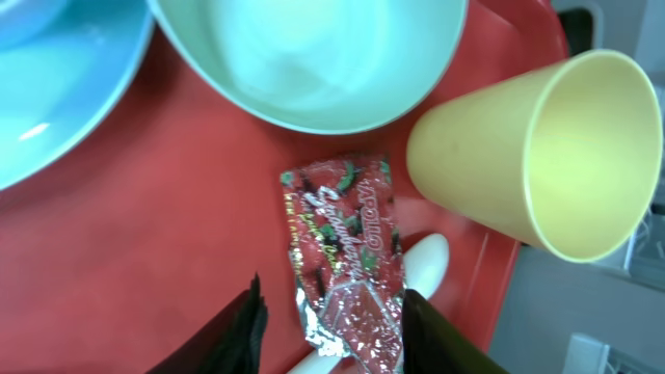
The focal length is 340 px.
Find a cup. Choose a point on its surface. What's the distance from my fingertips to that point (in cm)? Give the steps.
Where the fingertips would meet: pixel (329, 307), depth ≈ 9.5 cm
Cup: pixel (513, 156), depth ≈ 11.1 cm
Forward = object depth − fingertip depth = 11.1 − 9.5 = 1.6 cm
Right of the fingertips ≈ 6.1 cm
Down from the fingertips ≈ -4.4 cm
Total distance = √(forward² + right² + down²) = √(1.6² + 6.1² + (-4.4)²) = 7.7 cm
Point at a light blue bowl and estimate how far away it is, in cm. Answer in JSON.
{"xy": [68, 72], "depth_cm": 12.7}
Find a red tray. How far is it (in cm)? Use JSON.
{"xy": [143, 226], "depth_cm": 14.6}
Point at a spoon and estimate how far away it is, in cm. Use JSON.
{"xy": [426, 258], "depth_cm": 19.1}
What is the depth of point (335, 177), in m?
0.17
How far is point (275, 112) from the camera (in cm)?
13.8
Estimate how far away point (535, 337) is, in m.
0.20
